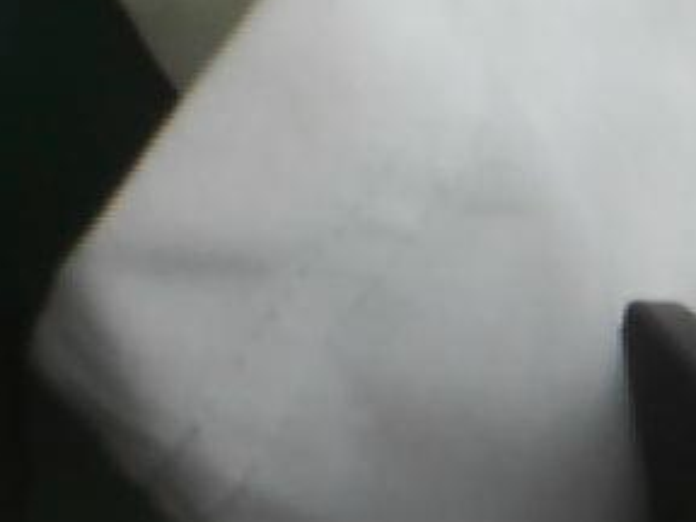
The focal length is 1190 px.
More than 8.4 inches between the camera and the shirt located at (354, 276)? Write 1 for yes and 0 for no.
0
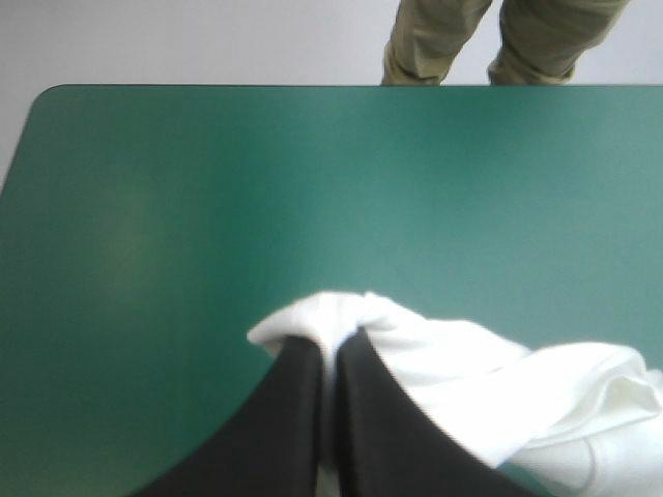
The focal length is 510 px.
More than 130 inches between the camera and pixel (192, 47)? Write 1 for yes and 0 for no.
0
